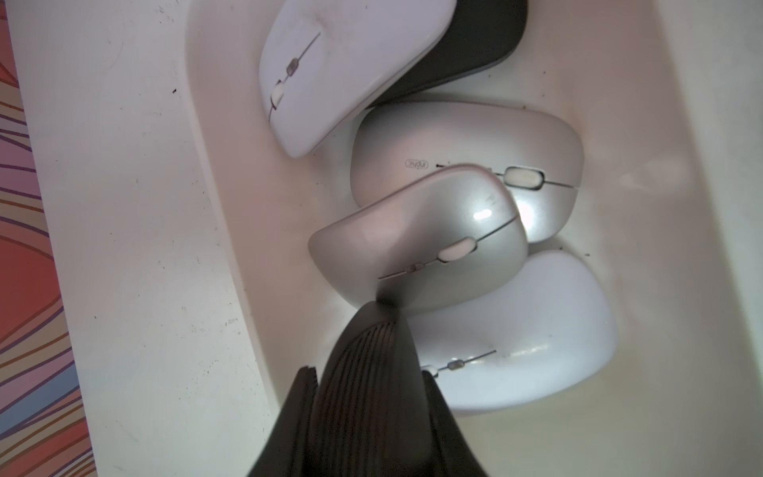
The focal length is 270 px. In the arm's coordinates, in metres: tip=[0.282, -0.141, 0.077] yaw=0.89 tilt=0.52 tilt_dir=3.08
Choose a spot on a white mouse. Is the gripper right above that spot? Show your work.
White mouse: pixel (340, 48)
Spot straight below the gripper: (409, 336)
Offset right in the image ≈ -0.024 m
Offset up in the image ≈ 0.123 m
Image right, in the arm's axes = (cos(yaw), sin(yaw)) = (cos(0.89), sin(0.89)) = (0.629, 0.777)
Image up, in the arm's axes = (-sin(yaw), cos(yaw)) = (-0.777, 0.629)
Move = offset right × image right + offset up × image up = -0.024 × (0.629, 0.777) + 0.123 × (-0.777, 0.629) = (-0.111, 0.059) m
New position = tip + move = (0.282, -0.141) + (-0.111, 0.059) = (0.171, -0.082) m
Distance to move = √((-0.111)² + 0.059²) = 0.126 m
Lined up (within 0.02 m)? 0.126 ≥ 0.02, so no
